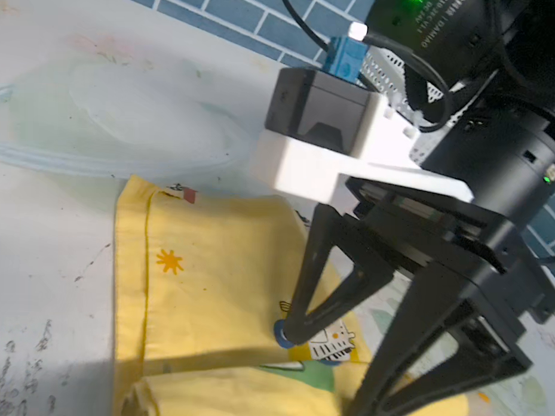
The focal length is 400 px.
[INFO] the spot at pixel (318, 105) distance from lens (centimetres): 16
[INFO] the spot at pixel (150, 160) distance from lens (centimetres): 31
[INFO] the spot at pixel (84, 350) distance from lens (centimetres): 19
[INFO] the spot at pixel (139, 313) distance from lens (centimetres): 22
